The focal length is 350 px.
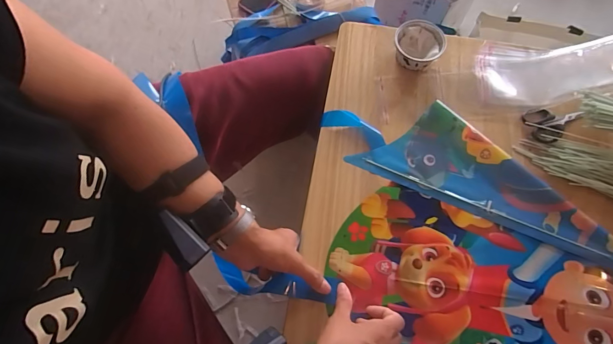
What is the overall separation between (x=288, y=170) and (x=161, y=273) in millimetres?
712

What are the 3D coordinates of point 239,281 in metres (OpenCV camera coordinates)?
(-0.099, 0.163, 0.524)

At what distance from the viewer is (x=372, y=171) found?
555 millimetres

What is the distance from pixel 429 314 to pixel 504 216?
18.8cm

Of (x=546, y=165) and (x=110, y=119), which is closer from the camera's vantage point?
(x=110, y=119)

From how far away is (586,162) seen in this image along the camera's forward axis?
54.0 cm

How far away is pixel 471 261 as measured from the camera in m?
0.506

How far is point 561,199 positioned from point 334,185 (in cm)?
33.7

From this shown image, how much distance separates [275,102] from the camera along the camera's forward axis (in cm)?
61.4

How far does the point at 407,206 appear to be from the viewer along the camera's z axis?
1.754 ft

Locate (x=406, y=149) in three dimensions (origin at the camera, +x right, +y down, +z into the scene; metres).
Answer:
(0.160, -0.036, 0.565)

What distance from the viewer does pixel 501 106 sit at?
59.2 cm

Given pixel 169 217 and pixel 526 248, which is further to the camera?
pixel 526 248

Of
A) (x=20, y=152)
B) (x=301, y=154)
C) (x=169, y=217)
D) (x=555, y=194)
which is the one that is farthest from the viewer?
(x=301, y=154)

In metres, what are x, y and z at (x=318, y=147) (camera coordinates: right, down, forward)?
(0.020, -0.039, 0.571)

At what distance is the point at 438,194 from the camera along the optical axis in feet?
1.774

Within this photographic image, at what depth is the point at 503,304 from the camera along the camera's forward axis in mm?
486

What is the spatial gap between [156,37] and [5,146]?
1.319m

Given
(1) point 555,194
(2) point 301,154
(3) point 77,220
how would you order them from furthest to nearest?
(2) point 301,154 → (1) point 555,194 → (3) point 77,220

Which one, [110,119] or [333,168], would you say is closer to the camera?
[110,119]

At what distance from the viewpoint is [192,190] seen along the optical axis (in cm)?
39.8

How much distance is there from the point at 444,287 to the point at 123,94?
1.538ft

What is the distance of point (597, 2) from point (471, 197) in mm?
1393
